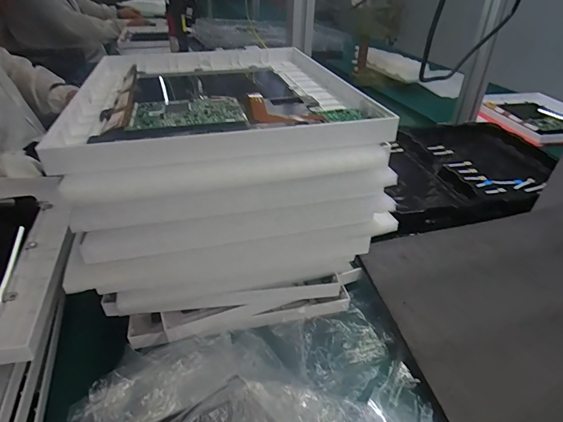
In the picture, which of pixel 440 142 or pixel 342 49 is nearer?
pixel 440 142

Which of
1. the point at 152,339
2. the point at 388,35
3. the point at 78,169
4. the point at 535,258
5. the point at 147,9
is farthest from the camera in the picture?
the point at 147,9

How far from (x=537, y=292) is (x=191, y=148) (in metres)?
0.416

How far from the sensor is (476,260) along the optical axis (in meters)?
0.462

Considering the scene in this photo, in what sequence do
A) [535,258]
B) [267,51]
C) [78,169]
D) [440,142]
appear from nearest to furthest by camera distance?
[78,169] < [535,258] < [267,51] < [440,142]

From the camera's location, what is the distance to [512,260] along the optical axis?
0.463m

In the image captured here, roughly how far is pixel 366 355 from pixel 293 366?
8.1cm

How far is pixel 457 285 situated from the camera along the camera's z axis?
43.7 cm

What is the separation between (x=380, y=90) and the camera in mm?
1240

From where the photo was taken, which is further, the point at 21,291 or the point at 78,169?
the point at 21,291

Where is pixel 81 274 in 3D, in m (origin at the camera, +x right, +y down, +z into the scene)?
(-0.155, 0.050, 0.297)

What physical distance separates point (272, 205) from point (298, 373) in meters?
0.193

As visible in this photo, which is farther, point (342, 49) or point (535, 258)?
point (342, 49)

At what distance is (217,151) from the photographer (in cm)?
26.6

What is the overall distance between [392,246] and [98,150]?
365 mm

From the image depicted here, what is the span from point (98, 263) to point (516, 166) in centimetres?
78.5

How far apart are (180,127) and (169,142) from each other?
0.147ft

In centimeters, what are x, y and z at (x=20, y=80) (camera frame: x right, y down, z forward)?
(-64.7, -32.5, 94.9)

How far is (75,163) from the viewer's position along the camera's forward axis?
0.246 meters

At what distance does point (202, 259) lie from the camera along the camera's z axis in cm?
32.9

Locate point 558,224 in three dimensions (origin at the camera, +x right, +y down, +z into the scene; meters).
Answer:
(0.369, 0.018, 0.510)

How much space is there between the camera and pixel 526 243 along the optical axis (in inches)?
18.94

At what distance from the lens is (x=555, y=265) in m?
0.461
